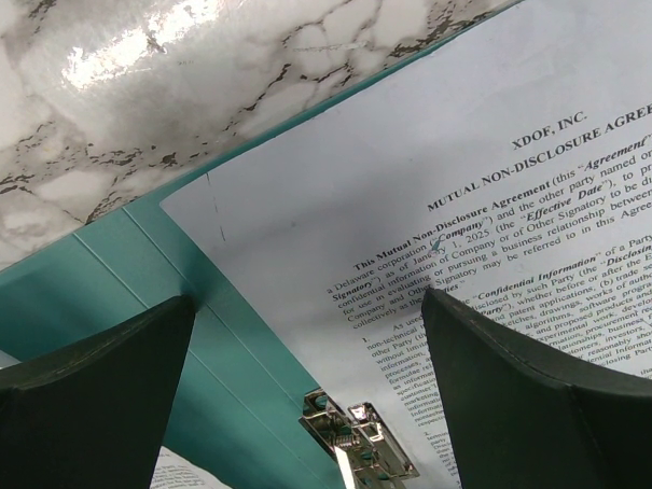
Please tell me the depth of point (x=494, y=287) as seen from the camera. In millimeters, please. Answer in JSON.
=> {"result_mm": 143}
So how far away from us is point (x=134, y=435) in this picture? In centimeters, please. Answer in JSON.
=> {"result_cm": 10.4}
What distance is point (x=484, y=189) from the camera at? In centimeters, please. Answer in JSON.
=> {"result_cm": 12.4}
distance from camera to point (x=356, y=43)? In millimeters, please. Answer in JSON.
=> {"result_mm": 105}
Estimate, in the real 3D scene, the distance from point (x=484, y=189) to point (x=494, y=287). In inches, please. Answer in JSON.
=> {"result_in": 1.5}
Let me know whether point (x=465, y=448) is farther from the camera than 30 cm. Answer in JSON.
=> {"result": false}
